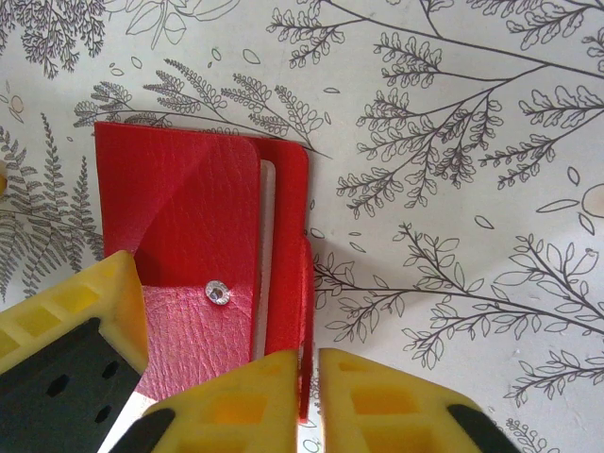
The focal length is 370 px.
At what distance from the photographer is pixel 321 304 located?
128mm

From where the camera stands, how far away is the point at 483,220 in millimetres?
103

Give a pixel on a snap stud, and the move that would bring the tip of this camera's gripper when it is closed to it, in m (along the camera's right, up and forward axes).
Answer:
[218, 292], offset (-0.031, 0.013, 0.033)

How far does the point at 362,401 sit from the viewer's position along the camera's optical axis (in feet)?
0.234

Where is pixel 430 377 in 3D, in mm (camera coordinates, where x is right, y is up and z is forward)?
(41, -49, 119)

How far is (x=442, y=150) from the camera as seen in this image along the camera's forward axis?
0.103 metres

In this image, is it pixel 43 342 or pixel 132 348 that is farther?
pixel 132 348

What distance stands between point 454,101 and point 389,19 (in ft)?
0.095

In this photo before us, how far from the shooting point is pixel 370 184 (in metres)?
0.113

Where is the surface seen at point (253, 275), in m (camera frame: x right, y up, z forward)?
(-0.017, -0.016, 0.120)

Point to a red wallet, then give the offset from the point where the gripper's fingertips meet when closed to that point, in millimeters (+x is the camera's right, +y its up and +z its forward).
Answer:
[189,208], offset (-40, 42, 30)

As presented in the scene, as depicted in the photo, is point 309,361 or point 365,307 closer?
point 309,361

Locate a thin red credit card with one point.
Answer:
(305,311)

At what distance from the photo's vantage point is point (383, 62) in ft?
0.339

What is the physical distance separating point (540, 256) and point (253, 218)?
0.272 ft

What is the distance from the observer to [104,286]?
11.7 cm

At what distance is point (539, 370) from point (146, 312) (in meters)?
0.136

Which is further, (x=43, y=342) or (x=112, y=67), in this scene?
(x=112, y=67)

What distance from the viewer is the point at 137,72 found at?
0.442 ft

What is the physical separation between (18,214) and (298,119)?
6.11 inches
